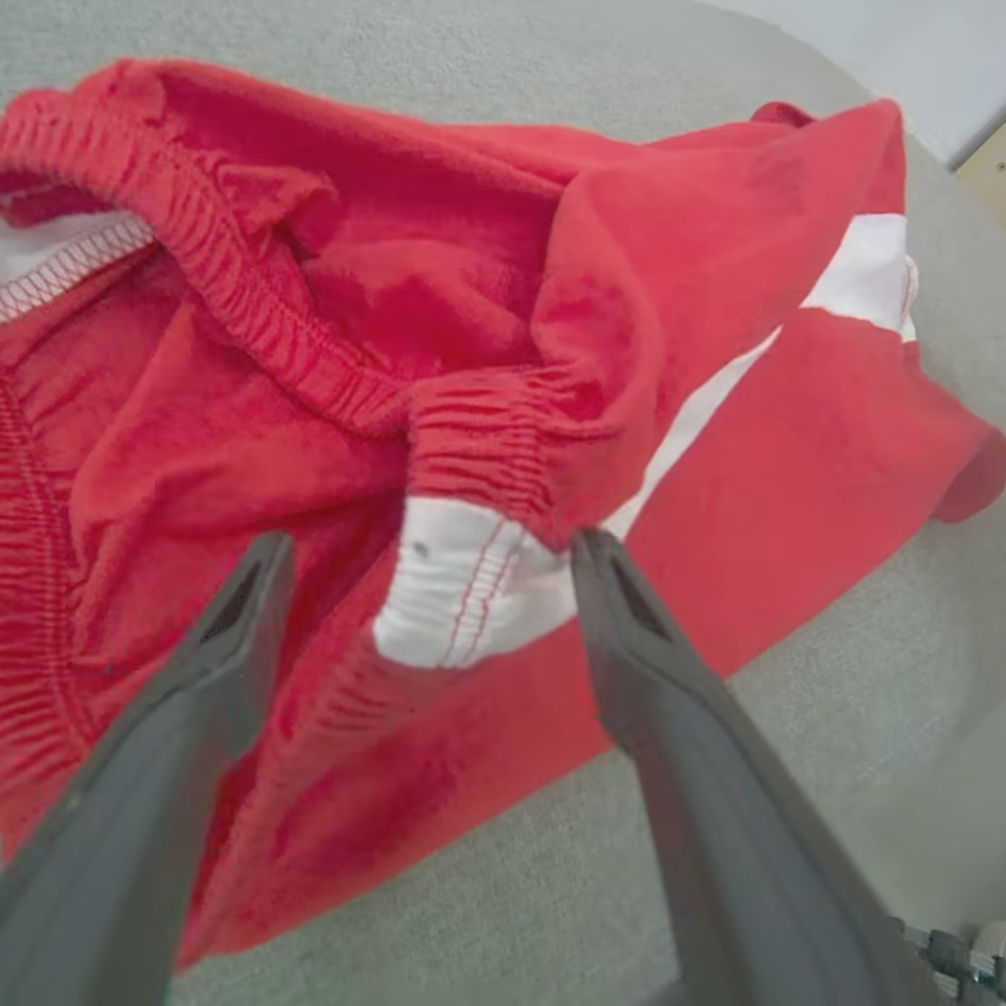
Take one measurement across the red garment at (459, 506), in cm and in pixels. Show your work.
Actual size ≈ 16.1 cm
Opposite edges: (327, 100), (549, 782)
Size in pixels = √((549 − 327)² + (782 − 100)²) = 717 px
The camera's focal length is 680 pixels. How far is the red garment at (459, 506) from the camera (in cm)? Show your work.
Depth = focal length × actual size / size in pixels = 680 × 16.1 / 717 = 15.3 cm
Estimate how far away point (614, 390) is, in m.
0.117
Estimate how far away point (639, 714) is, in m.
0.079
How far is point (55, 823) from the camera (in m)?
0.063
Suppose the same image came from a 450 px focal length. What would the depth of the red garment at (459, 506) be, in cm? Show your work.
Depth = focal length × actual size / size in pixels = 450 × 16.1 / 717 = 10.1 cm
